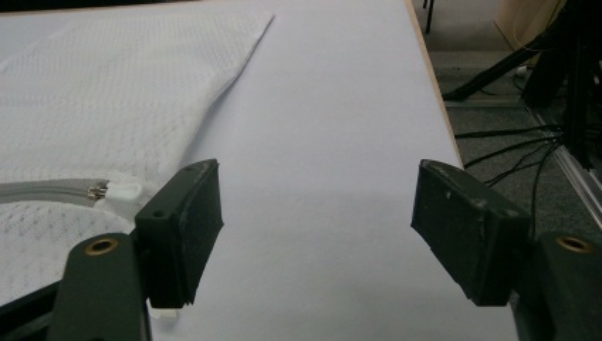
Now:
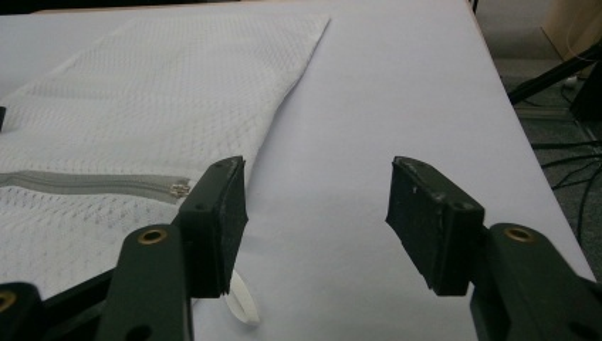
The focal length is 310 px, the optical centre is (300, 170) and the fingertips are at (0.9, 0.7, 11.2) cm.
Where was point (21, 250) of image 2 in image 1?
out of view
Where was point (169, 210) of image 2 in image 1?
[86, 214]
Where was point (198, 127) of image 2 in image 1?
[127, 129]
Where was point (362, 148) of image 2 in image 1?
[293, 142]
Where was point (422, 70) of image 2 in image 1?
[357, 64]
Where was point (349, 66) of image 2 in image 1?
[288, 62]
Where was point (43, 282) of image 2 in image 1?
out of view
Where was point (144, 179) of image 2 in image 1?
[61, 184]
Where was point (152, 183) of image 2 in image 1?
[69, 188]
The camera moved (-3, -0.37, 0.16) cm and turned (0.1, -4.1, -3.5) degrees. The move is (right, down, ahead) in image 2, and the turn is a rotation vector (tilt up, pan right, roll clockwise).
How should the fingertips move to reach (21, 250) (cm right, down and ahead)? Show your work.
In image 1: out of view, so can't triangulate
Depth by eye ≈ 17.3 cm
Right of the camera ≈ -15.7 cm
Down from the camera ≈ 4.6 cm
From the fingertips = (right, down, depth) − fingertips = (-15.7, 4.6, 17.3) − (0.9, 0.7, 11.2) = (-16.6, 3.9, 6.1) cm
Would closing now pinch that exact spot? no
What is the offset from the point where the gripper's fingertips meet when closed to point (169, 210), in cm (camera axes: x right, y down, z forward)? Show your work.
In image 1: (86, 214)
Lens distortion: small
Corrected for the turn = (86, 214) rotated by (-0.1, 4.1, 3.5) degrees = (115, 201)
Parallax in x = 115 − 169 = -54 px
Pixels from centre = 115 − 300 = -185 px
Depth = (focal length × move right − pixels from centre × move ahead) ÷ parallax = (310 × (-3) − (-185) × 0.16) ÷ (-54) = (-930 − (-29.6)) ÷ (-54) = -900.4 ÷ (-54) = 16.7 cm
Right of the camera = (x − centre x) × depth ÷ focal length = (169 − 300) × 16.7 ÷ 310 = -7.1 cm
Down from the camera = (y − centre y) × depth ÷ focal length = (210 − 170) × 16.7 ÷ 310 = 2.2 cm
From the fingertips = (right, down, depth) − fingertips = (-7.1, 2.2, 16.7) − (0.9, 0.7, 11.2) = (-8.0, 1.5, 5.5) cm
Would closing now pinch that exact spot? no
